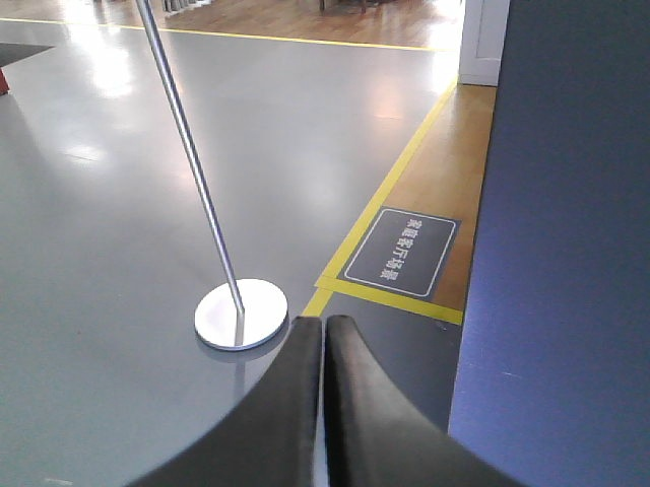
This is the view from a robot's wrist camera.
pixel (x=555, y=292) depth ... 0.544m.
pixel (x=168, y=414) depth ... 1.276m.
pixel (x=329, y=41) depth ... 3.856m.
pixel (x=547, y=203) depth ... 0.491m.
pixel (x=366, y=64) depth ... 3.350m.
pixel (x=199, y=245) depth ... 1.847m.
